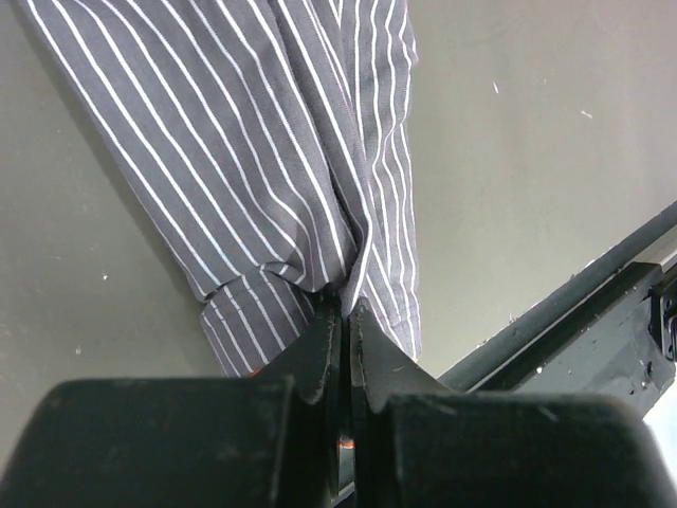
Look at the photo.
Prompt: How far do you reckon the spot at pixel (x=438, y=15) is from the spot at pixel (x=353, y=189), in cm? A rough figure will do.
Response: Approximately 9 cm

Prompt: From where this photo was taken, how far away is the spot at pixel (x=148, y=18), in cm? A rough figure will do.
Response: Approximately 11 cm

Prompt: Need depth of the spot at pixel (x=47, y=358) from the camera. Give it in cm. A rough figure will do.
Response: Approximately 12 cm

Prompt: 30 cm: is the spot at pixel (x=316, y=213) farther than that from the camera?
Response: Nope

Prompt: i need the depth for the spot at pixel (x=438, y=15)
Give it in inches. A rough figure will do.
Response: Approximately 7 in

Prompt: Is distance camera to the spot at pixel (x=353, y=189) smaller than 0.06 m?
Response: Nope

